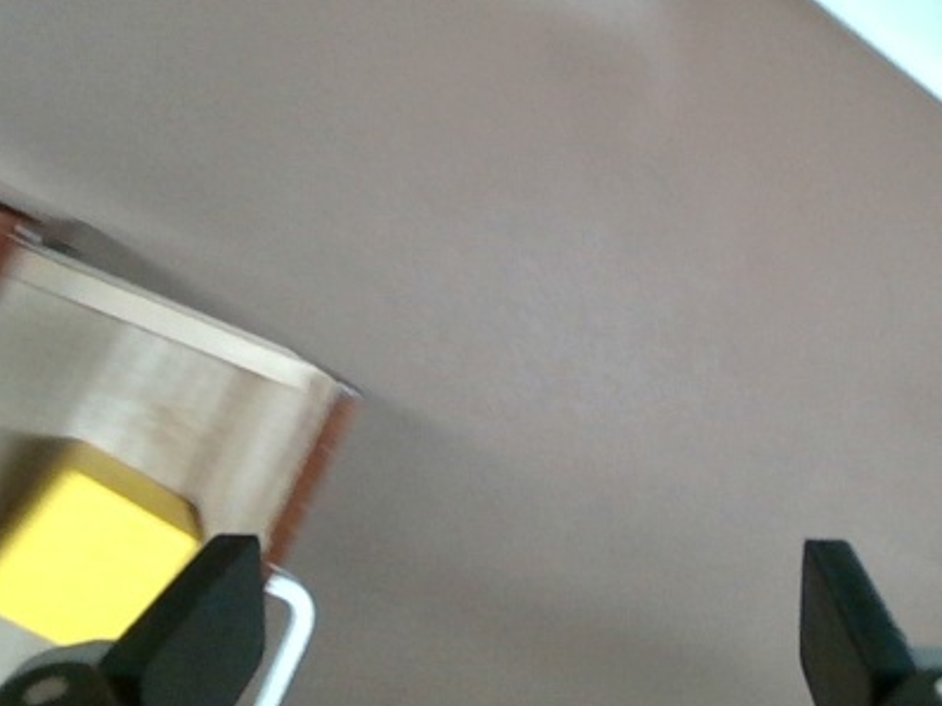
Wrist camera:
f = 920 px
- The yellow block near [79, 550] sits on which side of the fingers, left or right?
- left
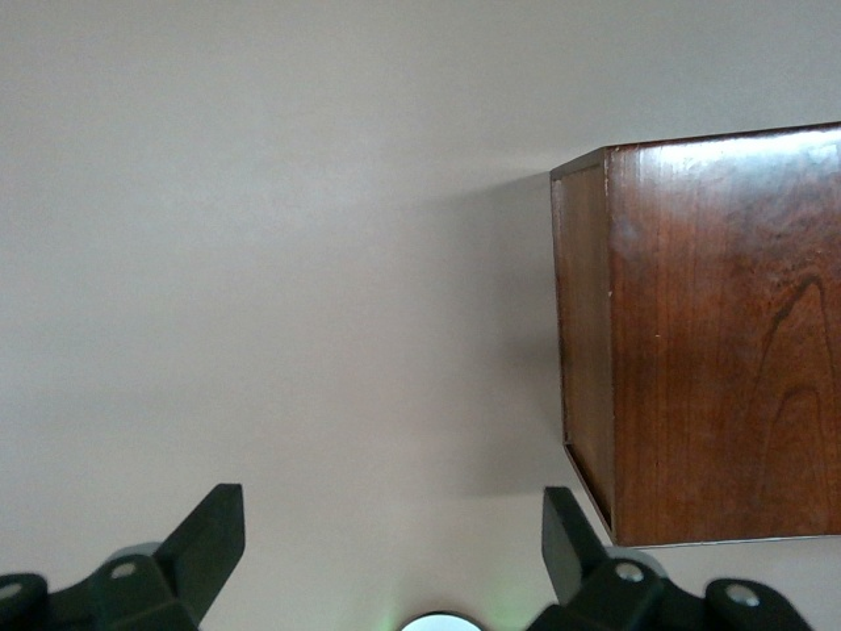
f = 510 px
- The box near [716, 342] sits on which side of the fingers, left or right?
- right
